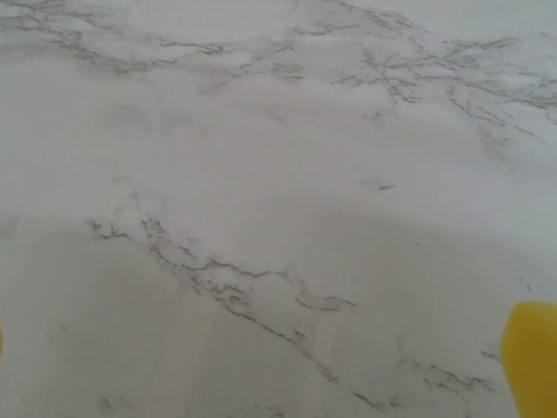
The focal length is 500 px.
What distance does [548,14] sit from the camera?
25.9 cm

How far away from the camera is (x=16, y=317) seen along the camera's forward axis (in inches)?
6.31

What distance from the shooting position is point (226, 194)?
0.624ft

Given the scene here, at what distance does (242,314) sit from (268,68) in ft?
0.388

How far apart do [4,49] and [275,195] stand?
0.511 feet

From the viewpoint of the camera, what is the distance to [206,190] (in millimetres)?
190

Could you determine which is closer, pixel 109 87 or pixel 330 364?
pixel 330 364

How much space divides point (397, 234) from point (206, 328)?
0.248 ft

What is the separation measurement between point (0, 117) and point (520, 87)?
0.231 m

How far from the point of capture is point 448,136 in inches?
8.31

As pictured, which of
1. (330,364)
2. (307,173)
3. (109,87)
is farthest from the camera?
(109,87)

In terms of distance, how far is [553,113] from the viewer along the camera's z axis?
220 mm

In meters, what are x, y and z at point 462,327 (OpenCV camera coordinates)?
(0.059, 0.038, 0.167)

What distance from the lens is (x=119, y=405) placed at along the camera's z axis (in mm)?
148

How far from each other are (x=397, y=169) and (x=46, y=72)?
16.4 centimetres

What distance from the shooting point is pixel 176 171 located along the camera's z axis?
0.195m

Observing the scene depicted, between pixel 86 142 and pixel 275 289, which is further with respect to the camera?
pixel 86 142

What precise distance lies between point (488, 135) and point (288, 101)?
0.085 m

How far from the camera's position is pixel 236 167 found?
0.197 meters

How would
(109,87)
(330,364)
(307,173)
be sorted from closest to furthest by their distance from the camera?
1. (330,364)
2. (307,173)
3. (109,87)

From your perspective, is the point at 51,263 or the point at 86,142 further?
the point at 86,142

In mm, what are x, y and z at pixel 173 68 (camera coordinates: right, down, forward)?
(-49, -65, 226)

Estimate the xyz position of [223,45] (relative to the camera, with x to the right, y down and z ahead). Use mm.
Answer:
(-27, -79, 236)
